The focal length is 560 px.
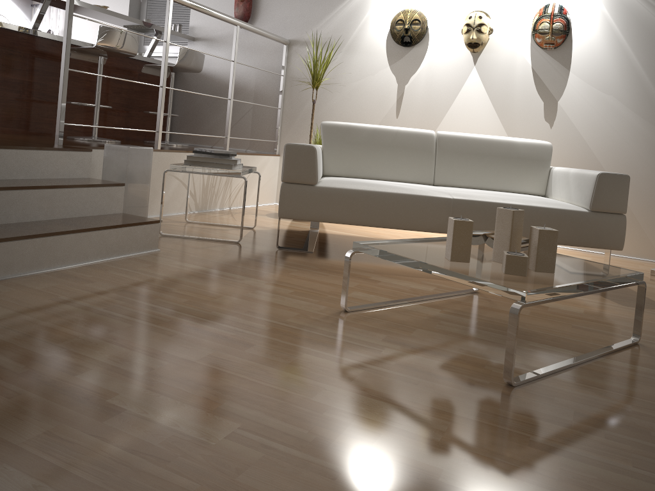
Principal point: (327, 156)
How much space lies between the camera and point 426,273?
275 cm

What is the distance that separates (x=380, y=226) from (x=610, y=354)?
1270mm

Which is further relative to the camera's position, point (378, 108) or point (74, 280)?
point (378, 108)

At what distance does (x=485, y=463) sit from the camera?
110 cm

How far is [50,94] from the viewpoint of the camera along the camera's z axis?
14.4 feet

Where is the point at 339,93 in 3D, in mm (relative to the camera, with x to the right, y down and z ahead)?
(108, -544, 4839)

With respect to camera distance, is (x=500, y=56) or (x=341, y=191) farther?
(x=500, y=56)

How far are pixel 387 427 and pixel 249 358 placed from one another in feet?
1.48

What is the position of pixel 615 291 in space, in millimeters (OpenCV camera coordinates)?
(1414, 665, 2754)

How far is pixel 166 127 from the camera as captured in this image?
197 inches

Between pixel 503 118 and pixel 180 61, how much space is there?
2700 millimetres

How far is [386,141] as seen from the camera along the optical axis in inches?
138

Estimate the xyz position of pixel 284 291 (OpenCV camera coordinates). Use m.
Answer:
(-0.17, 0.53, 2.19)

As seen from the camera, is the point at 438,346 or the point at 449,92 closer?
the point at 438,346

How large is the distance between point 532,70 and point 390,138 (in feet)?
4.58

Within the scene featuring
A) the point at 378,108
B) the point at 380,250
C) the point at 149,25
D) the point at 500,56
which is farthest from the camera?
the point at 149,25

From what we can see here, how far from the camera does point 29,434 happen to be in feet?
3.45

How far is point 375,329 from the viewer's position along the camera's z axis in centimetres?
184

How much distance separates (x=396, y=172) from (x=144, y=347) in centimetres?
219

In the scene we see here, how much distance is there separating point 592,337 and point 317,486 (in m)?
1.38

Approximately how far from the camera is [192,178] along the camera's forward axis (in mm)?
4041

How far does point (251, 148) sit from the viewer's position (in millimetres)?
5236

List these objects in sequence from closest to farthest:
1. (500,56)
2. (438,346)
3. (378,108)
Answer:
(438,346), (500,56), (378,108)
